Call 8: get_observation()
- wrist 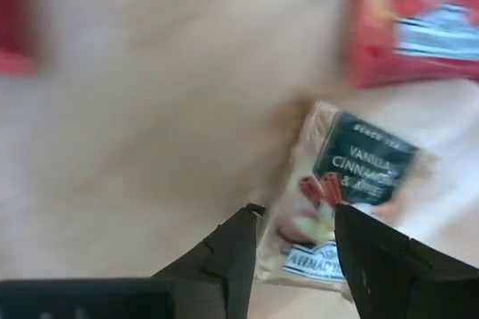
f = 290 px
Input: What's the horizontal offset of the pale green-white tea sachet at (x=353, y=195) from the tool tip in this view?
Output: 2.5 centimeters to the right
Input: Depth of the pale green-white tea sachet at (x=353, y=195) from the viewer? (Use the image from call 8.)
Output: 11.6 centimeters
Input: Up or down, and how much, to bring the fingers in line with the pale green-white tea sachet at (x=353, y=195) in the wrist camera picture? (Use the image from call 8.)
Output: 0.3 centimeters up
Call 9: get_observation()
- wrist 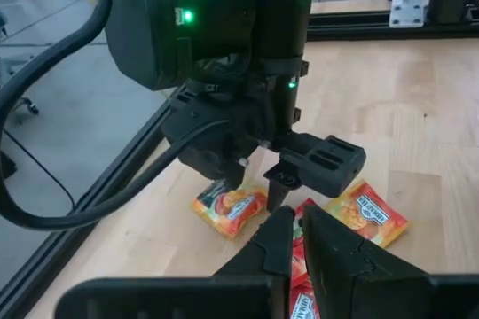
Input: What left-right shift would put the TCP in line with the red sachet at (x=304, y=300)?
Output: 1.9 centimeters to the right
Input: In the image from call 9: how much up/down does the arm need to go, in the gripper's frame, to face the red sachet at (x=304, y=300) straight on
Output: 11.9 centimeters down
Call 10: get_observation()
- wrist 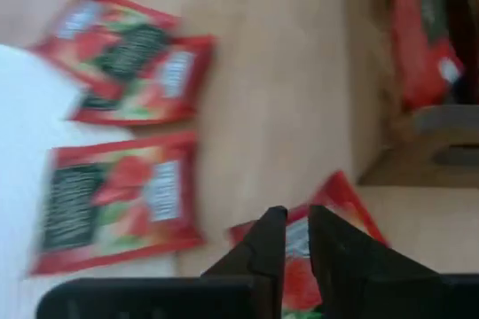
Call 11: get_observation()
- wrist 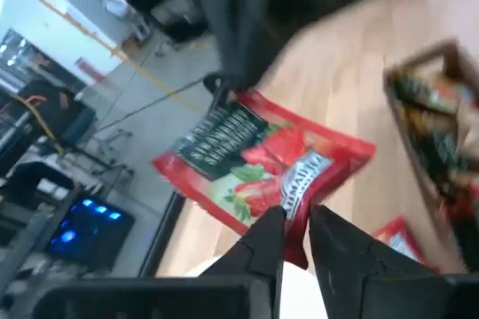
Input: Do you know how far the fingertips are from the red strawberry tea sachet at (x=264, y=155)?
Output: 2.9 centimeters
